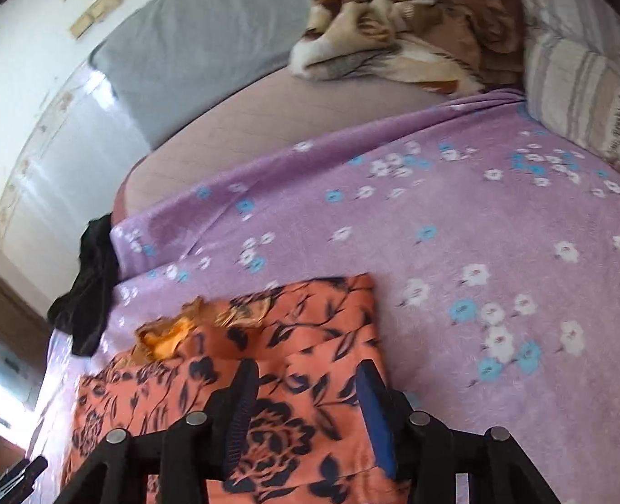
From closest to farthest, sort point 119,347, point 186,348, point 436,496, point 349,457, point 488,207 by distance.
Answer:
point 436,496
point 349,457
point 186,348
point 488,207
point 119,347

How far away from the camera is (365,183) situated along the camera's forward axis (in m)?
0.37

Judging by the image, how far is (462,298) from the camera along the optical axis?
190 mm

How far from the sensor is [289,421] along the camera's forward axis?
0.513 ft

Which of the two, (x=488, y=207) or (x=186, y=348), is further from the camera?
(x=488, y=207)

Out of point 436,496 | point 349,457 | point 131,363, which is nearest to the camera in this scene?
point 436,496

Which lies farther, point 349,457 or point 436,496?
point 349,457

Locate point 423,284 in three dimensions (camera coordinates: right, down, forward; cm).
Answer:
(9.5, 2.5, 21.7)

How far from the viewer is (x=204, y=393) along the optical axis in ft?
0.57

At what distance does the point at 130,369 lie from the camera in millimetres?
280

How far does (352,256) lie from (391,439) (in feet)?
0.73

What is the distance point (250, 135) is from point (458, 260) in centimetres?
34.8

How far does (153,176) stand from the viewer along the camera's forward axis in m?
0.45

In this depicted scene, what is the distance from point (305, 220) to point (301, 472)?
290mm

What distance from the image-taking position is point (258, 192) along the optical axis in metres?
0.42

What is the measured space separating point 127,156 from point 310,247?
5.866ft

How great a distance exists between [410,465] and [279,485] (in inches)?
4.58

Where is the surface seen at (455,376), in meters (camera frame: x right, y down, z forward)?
(0.097, 0.079, 0.152)

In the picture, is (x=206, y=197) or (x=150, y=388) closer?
(x=150, y=388)

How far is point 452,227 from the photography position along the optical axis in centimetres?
24.4

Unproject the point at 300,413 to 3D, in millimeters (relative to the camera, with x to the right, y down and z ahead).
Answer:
(-6, 103, 158)

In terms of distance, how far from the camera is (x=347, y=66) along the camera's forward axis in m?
0.35

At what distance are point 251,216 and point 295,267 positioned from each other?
15.4cm
